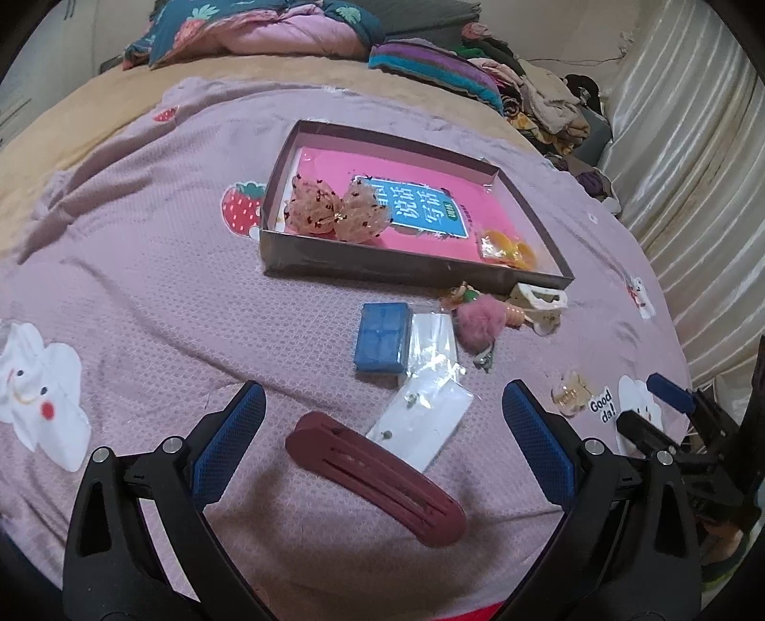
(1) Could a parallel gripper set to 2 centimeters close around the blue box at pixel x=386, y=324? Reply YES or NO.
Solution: NO.
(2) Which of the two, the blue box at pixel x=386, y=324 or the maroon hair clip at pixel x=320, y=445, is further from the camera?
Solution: blue box
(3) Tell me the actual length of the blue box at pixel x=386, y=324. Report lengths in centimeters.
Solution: 4.3
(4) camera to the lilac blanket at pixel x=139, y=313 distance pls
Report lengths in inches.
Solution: 6.0
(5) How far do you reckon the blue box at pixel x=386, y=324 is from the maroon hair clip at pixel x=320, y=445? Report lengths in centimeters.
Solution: 8.1
